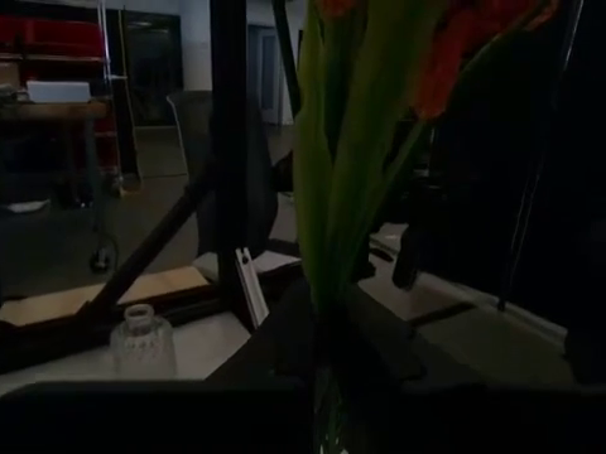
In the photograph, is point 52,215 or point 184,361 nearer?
point 184,361

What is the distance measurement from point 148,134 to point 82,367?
12.425 feet

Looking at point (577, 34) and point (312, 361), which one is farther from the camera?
point (577, 34)

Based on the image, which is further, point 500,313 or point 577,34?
point 500,313

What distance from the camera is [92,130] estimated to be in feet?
7.920

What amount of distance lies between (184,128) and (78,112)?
53.58 inches

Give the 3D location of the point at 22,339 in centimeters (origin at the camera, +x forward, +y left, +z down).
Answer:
(51.6, 36.7, 14.7)

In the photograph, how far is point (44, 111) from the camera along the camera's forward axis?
208.3cm

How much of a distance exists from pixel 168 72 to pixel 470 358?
356.4 centimetres

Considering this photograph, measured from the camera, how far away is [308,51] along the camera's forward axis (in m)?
0.081

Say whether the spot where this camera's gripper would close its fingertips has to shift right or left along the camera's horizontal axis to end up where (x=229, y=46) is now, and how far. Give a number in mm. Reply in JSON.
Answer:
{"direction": "left", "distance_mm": 97}

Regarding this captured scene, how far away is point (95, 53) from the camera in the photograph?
3315 mm

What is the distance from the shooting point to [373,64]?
0.076 metres

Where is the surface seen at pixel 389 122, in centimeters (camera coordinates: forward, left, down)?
(8.0, -1.7, -2.0)

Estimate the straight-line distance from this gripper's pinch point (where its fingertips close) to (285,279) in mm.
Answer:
619

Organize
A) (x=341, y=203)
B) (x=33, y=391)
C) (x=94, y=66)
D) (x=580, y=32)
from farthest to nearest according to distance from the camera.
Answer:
(x=94, y=66) → (x=580, y=32) → (x=341, y=203) → (x=33, y=391)

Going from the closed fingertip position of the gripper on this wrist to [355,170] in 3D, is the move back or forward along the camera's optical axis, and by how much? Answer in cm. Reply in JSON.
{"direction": "back", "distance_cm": 2.7}

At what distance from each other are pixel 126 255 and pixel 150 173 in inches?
56.79

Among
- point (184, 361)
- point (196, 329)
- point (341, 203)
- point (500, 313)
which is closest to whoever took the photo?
point (341, 203)

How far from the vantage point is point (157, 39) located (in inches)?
147.83

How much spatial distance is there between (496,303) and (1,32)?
12.565 ft

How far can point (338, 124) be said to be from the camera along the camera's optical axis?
83 mm

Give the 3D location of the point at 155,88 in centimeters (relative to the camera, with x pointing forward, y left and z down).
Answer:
(385.7, 140.6, -131.9)

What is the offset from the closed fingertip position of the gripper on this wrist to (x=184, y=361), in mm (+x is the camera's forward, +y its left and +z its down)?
(411, 159, 154)

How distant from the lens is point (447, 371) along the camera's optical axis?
62 millimetres

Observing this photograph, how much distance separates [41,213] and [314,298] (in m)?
2.931

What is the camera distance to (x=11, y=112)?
2007mm
